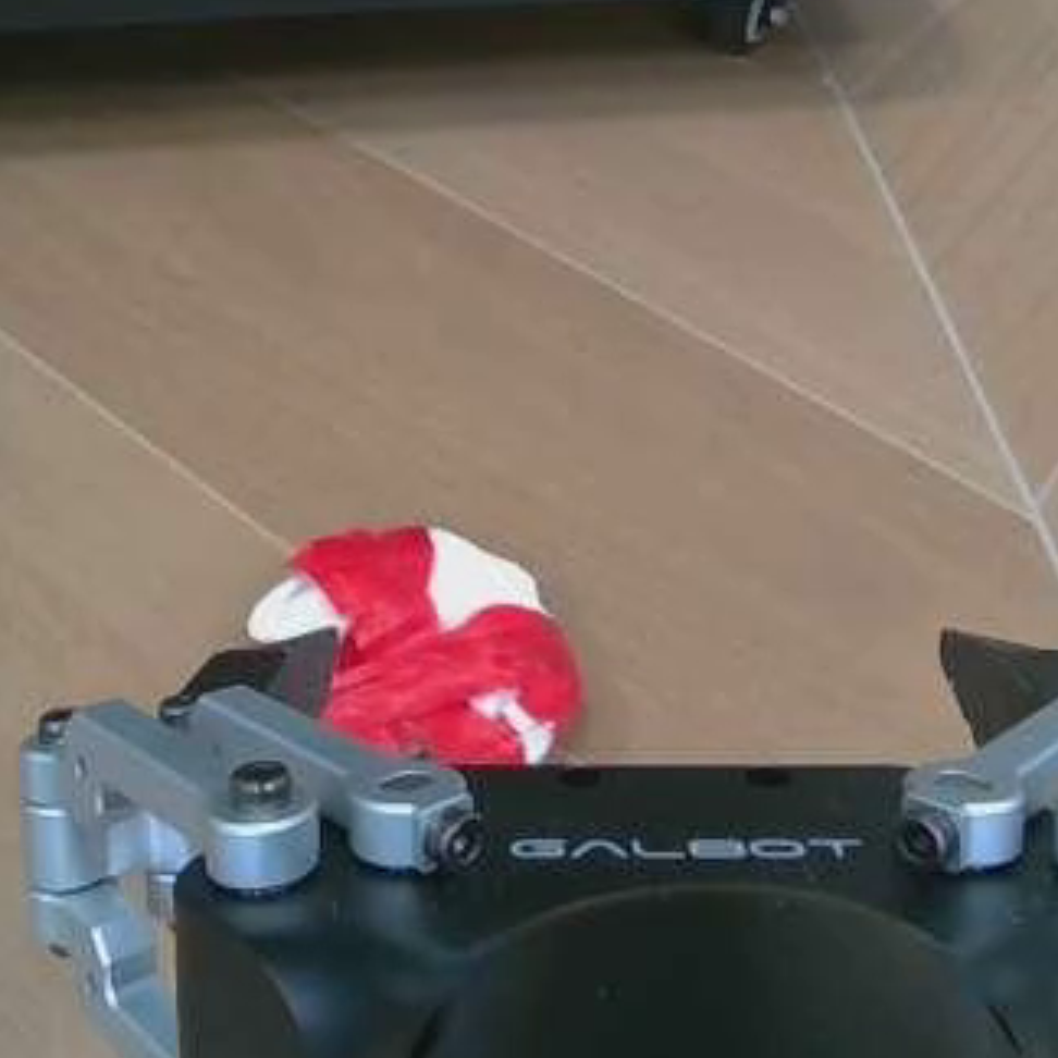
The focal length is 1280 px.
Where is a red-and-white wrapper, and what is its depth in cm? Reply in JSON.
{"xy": [422, 641], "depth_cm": 29.3}
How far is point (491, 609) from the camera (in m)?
0.306
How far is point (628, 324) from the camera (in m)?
0.411
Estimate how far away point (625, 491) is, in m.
0.367
